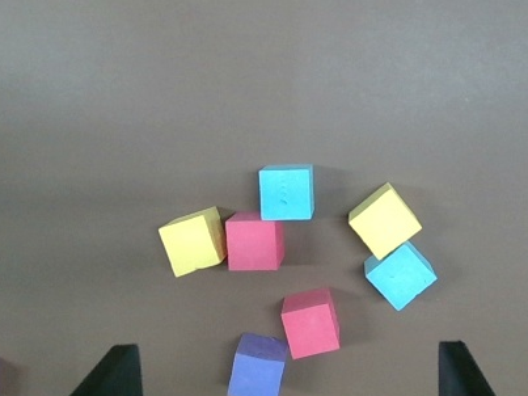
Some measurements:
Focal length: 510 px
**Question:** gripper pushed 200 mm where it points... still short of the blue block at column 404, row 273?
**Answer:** Yes.

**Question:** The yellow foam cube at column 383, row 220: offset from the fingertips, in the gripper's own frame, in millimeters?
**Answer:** 83 to the right, 54 down, 417 forward

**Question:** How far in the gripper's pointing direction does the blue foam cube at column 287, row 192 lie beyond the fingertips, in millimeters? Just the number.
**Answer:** 426

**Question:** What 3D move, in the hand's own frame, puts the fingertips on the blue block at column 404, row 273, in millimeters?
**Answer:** 108 to the right, 115 down, 415 forward

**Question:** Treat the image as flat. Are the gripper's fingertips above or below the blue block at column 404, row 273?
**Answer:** Below.

